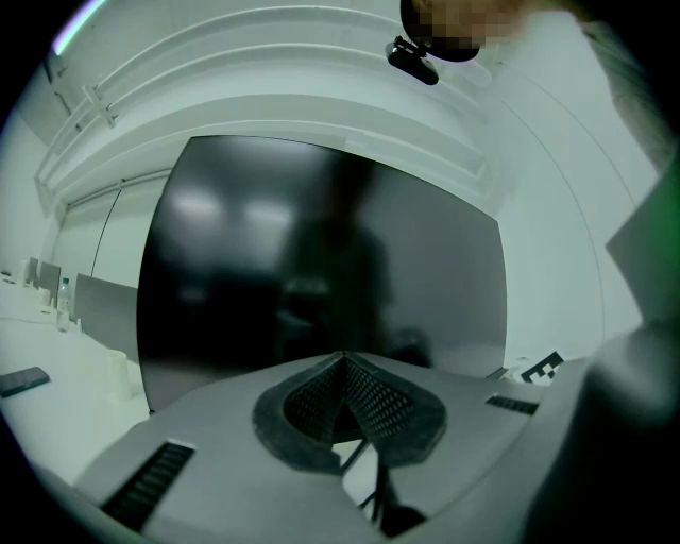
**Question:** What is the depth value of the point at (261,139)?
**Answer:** I'd say 157 mm.

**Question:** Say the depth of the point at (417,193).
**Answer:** That's 220 mm.

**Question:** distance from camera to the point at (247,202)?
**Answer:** Its depth is about 149 mm.

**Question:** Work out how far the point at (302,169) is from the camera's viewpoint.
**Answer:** Depth: 168 mm.

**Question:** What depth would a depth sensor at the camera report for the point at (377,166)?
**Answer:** About 201 mm.

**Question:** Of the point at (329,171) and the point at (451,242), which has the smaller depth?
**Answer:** Closer: the point at (329,171)

